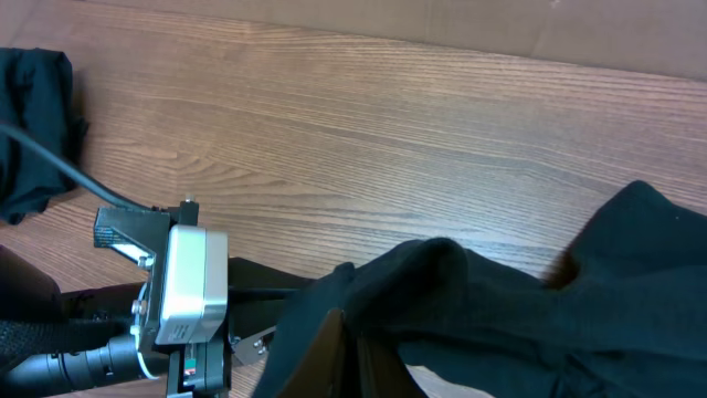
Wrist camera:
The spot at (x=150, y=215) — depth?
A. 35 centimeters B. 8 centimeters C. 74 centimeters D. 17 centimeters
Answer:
D.
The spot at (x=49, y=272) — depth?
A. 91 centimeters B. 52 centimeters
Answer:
B.
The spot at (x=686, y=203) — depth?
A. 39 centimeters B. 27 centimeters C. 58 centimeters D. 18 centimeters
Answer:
A.
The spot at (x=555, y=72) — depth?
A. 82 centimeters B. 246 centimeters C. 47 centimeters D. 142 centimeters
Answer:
C.
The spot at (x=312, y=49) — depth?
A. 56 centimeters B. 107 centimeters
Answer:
A.
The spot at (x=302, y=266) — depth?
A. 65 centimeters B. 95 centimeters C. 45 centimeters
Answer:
C.
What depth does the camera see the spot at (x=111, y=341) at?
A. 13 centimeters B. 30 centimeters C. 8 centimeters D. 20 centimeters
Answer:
D.
